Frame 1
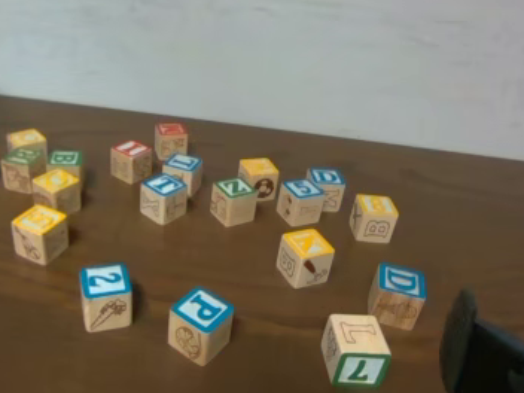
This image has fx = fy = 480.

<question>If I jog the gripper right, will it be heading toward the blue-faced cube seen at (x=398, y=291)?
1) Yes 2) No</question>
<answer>1</answer>
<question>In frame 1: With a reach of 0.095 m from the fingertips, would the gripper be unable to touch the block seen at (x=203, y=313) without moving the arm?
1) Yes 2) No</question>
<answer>1</answer>
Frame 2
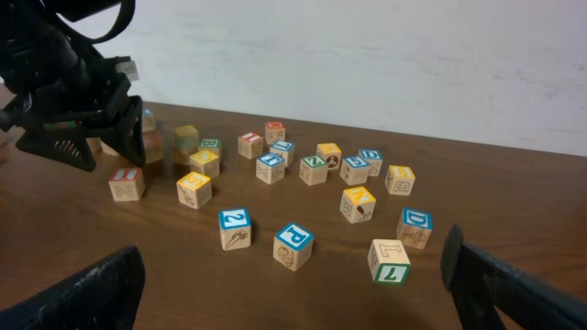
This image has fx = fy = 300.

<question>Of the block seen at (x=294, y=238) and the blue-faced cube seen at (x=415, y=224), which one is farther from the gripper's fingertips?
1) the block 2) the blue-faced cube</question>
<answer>2</answer>
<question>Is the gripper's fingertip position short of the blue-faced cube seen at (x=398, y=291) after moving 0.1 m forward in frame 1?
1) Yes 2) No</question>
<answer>1</answer>
